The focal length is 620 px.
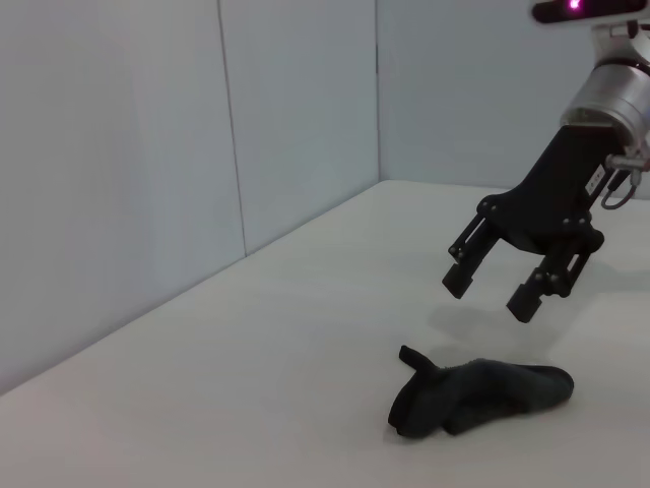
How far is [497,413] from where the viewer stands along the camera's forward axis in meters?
0.448

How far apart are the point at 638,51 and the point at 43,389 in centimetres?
52.6

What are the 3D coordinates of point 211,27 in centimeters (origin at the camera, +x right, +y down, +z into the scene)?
(-11.3, -23.3, 66.2)

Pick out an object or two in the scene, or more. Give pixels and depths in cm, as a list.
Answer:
- rag [477, 394]: 44.1 cm

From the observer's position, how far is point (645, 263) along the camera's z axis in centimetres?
69.5

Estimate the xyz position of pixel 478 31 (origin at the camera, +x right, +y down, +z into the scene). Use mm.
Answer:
(233, -314, 906)

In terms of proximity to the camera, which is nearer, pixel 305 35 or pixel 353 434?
pixel 353 434

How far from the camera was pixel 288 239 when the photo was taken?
0.821 metres

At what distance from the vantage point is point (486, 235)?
0.481 meters

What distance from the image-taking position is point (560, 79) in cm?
88.1

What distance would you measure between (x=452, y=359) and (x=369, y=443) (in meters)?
0.132

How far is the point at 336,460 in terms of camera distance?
1.367 feet

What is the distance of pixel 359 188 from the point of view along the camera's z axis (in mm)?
1008

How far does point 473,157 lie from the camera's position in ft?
3.218

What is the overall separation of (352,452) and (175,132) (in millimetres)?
379

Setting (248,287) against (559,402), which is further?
(248,287)

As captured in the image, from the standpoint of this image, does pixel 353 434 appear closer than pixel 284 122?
Yes

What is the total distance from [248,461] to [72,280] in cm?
25.2
